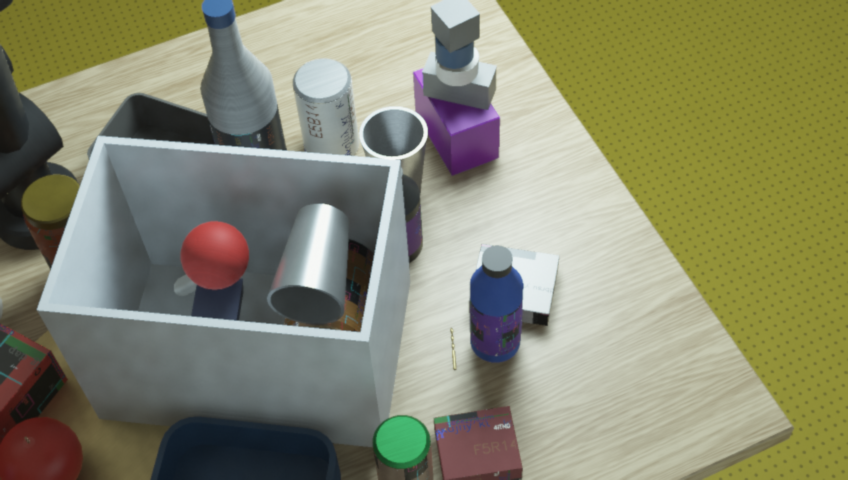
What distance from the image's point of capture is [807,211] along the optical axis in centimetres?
252.5

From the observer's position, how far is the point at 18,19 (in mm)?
2913

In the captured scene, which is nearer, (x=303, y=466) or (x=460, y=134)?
(x=303, y=466)

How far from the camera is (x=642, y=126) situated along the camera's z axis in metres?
2.665

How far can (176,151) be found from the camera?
1206 mm

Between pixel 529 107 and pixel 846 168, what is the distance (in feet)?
4.320

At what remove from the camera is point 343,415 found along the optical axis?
3.951ft

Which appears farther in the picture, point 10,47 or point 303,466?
point 10,47

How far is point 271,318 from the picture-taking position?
1.344 meters

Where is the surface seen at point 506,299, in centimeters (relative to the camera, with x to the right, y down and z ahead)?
(8.1, 5.8, 121.2)

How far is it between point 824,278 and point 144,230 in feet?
5.087

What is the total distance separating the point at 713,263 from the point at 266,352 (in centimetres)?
152.7

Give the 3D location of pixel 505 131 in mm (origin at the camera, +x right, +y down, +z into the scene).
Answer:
(98, -130, 1483)

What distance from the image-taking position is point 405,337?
132.9 centimetres

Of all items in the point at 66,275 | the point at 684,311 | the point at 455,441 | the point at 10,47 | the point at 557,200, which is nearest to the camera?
the point at 66,275

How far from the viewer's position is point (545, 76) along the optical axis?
153.0cm

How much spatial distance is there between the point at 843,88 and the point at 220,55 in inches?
73.00

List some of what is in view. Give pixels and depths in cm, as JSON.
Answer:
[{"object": "can", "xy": [326, 108], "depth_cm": 137.2}, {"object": "ball", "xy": [214, 255], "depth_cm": 118.4}]
